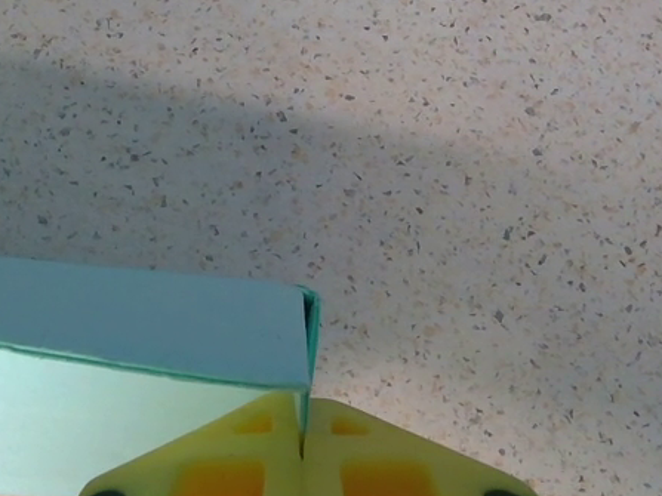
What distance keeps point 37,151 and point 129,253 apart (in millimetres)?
54

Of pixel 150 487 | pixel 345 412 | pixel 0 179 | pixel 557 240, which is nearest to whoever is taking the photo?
pixel 150 487

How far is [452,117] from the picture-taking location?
233mm

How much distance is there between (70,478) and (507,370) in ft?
0.52

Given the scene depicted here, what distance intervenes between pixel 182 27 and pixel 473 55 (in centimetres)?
12.0

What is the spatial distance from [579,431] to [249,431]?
0.17 meters

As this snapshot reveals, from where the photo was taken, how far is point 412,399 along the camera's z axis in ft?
0.70

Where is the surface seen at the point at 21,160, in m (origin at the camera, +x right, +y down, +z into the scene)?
(-0.117, -0.033, 0.210)

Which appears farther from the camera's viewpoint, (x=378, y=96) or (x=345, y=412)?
(x=378, y=96)

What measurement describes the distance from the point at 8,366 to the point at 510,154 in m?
0.20

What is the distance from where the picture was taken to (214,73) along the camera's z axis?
22.5cm

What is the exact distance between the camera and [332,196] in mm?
222

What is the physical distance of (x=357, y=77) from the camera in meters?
0.23

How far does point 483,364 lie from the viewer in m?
0.22

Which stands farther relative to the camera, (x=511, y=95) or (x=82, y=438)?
(x=511, y=95)

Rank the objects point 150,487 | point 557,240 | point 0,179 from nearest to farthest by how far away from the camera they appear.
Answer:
point 150,487, point 0,179, point 557,240

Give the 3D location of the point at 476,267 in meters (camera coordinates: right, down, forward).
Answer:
(0.055, 0.007, 0.224)

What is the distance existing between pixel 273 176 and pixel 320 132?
0.085ft

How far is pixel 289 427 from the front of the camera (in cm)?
8.1

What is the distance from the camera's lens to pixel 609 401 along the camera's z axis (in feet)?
0.72

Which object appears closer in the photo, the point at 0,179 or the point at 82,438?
the point at 82,438

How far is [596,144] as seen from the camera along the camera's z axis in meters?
0.24

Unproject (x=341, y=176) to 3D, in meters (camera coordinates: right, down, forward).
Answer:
(0.004, -0.028, 0.224)
